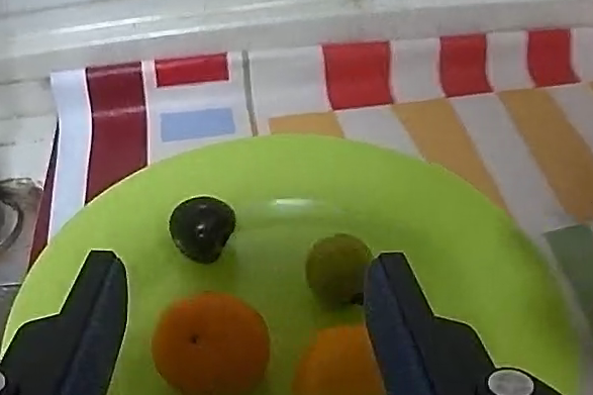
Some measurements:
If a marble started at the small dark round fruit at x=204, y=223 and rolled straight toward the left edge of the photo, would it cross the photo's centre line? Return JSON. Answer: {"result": "no"}
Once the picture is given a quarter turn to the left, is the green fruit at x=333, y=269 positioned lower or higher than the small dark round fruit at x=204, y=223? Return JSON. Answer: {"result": "higher"}
